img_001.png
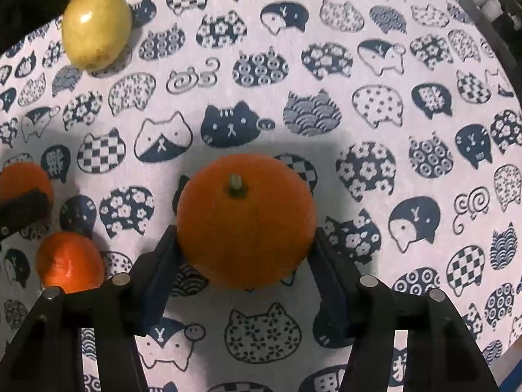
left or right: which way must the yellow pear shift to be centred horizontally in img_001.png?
right
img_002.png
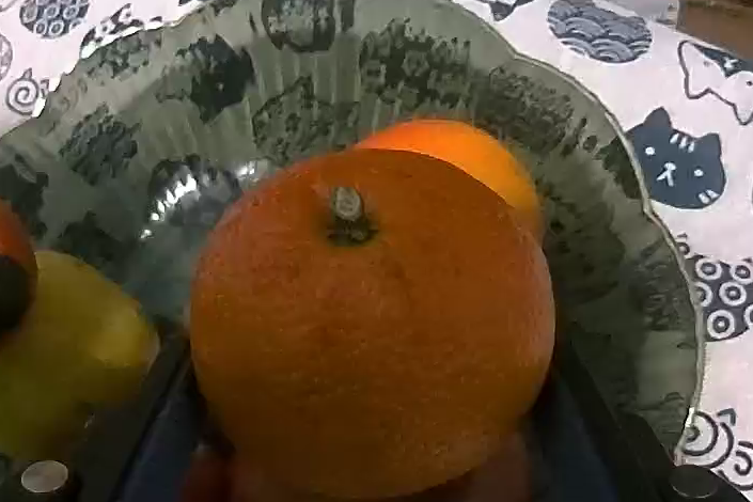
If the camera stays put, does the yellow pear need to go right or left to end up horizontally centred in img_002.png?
right
